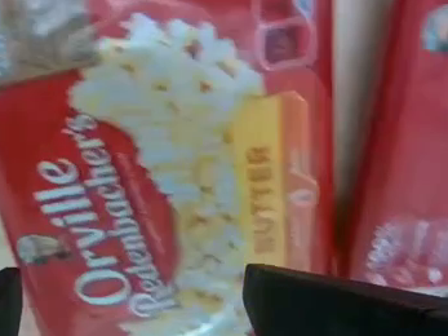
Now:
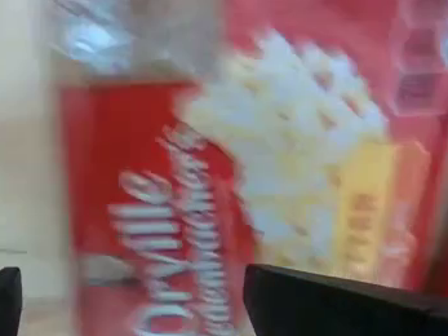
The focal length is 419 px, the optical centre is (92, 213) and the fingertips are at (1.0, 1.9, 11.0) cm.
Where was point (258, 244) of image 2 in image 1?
[170, 207]
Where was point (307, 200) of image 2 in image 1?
[205, 161]
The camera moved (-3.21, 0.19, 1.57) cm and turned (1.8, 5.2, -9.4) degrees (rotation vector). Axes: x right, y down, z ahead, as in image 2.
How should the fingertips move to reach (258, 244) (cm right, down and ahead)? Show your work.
In image 1: (170, 207)
Lens distortion: small
Corrected for the turn = (170, 207) rotated by (-1.8, -5.2, 9.4) degrees = (130, 230)
Disparity in x = 130 - 258 = -128 px
Pixels from centre = 130 - 92 = 38 px
Depth = (focal length * move right - pixels from centre * move ahead) / disparity = (419 * (-3.21) - 38 * 1.57) / (-128) = (-1344.99 - 59.66) / (-128) = -1404.65 / (-128) = 11.0 cm
Right of the camera = (x - centre x) * depth / focal length = (258 - 92) * 11.0 / 419 = 4.4 cm
Down from the camera = (y - centre y) * depth / focal length = (244 - 213) * 11.0 / 419 = 0.8 cm
Offset = (right, down, depth) - fingertips = (4.4, 0.8, 11.0) - (1.0, 1.9, 11.0) = (3.4, -1.1, 0.0) cm
Between the fingers? maybe
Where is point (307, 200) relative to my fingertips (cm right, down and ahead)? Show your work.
In image 1: (205, 161)
Lens distortion: small
Corrected for the turn = (205, 161) rotated by (-1.8, -5.2, 9.4) degrees = (171, 191)
Disparity in x = 171 - 307 = -136 px
Pixels from centre = 171 - 92 = 79 px
Depth = (focal length * move right - pixels from centre * move ahead) / disparity = (419 * (-3.21) - 79 * 1.57) / (-136) = (-1344.99 - 124.03) / (-136) = -1469.02 / (-136) = 10.8 cm
Right of the camera = (x - centre x) * depth / focal length = (307 - 92) * 10.8 / 419 = 5.5 cm
Down from the camera = (y - centre y) * depth / focal length = (200 - 213) * 10.8 / 419 = -0.3 cm
Offset = (right, down, depth) - fingertips = (5.5, -0.3, 10.8) - (1.0, 1.9, 11.0) = (4.5, -2.2, -0.2) cm
Between the fingers? no
